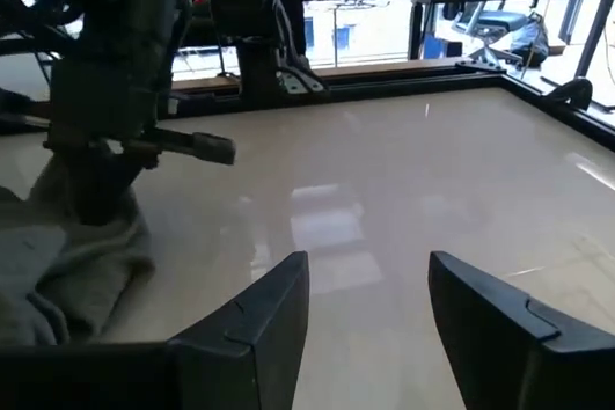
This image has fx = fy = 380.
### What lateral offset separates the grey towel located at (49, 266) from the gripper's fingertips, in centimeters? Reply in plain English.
16.6 cm to the left.

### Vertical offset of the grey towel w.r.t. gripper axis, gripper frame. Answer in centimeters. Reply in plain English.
4.7 cm down relative to the gripper axis.

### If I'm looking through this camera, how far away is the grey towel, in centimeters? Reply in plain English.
The depth is 20.2 cm.

